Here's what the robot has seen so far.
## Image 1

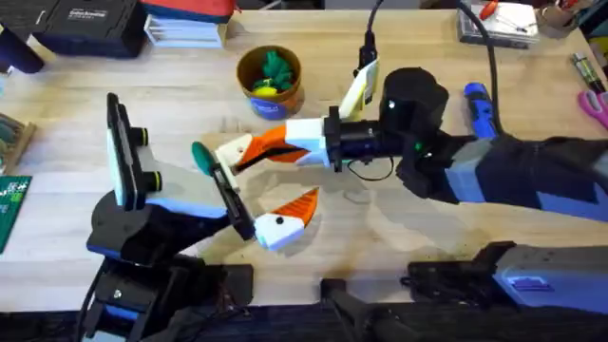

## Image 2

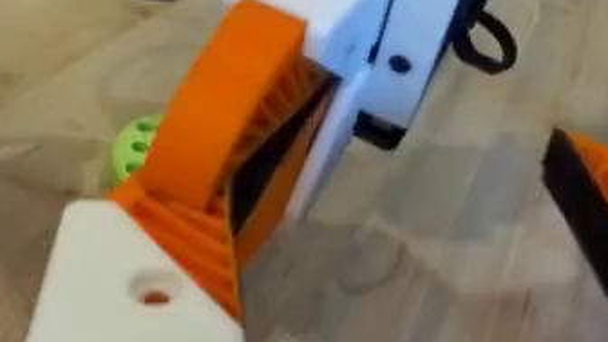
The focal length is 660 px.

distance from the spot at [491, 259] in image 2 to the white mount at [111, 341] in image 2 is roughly 355 mm
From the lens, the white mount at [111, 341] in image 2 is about 97 mm away.
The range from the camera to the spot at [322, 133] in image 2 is 215 mm.
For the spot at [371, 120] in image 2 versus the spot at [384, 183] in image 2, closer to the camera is the spot at [371, 120] in image 2.
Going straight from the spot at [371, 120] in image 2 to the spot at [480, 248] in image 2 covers 205 mm.
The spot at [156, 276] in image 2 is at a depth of 113 mm.
